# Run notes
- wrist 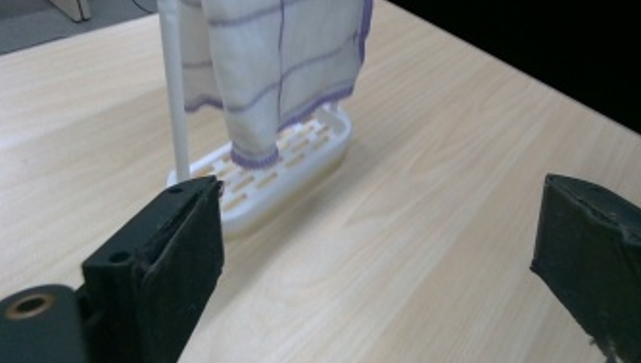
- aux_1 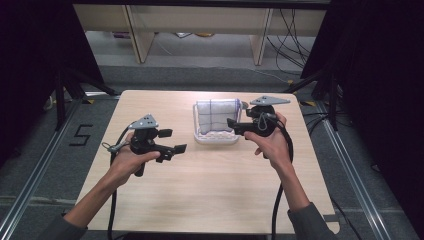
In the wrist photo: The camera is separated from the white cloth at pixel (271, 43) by 20.7 centimetres.
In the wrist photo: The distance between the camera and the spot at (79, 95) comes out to 36.7 centimetres.
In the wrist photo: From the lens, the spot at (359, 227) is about 31.7 centimetres away.
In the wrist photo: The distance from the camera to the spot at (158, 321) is 7.1 centimetres.
